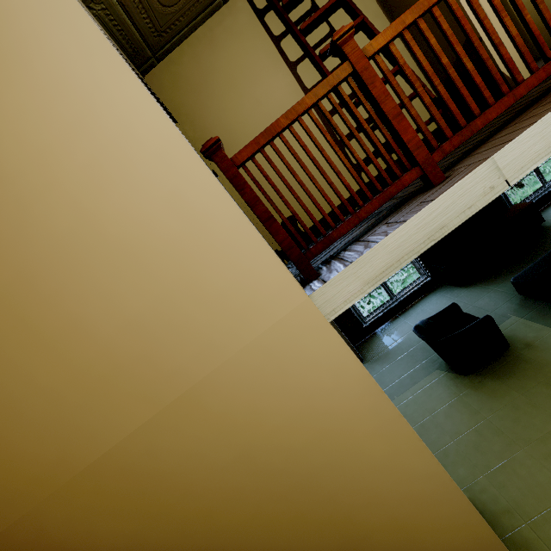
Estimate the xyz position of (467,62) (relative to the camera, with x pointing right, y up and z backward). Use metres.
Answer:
(1.16, 1.29, -1.67)

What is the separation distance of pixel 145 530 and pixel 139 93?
2601 millimetres

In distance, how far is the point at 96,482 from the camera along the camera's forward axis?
67.7 inches

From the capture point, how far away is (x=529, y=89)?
1.68 meters

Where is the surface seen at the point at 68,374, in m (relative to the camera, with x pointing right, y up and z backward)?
(-1.21, -0.58, -1.61)

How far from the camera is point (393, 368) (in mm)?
5258

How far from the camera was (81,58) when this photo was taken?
1378 mm

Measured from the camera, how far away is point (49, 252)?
4.96ft

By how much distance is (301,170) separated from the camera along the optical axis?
3.45 meters

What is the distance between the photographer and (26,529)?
5.77 ft

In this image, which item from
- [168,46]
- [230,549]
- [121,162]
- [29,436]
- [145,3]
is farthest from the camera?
[168,46]

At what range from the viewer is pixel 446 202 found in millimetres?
1514

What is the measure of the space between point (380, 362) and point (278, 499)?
4.45 meters

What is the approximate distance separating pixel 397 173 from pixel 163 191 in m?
1.42

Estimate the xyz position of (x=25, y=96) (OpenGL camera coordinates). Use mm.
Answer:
(-1270, 907, -1399)

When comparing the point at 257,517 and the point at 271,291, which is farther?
the point at 257,517

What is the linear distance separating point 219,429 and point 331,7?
3.88m

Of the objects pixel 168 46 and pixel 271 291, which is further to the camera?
pixel 168 46

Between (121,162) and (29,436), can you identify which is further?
(29,436)

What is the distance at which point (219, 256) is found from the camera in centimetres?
153

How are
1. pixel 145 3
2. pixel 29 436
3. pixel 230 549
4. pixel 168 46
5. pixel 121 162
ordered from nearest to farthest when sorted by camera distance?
1. pixel 121 162
2. pixel 29 436
3. pixel 230 549
4. pixel 145 3
5. pixel 168 46

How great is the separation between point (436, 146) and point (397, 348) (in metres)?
4.81

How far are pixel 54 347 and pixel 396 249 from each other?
2033mm
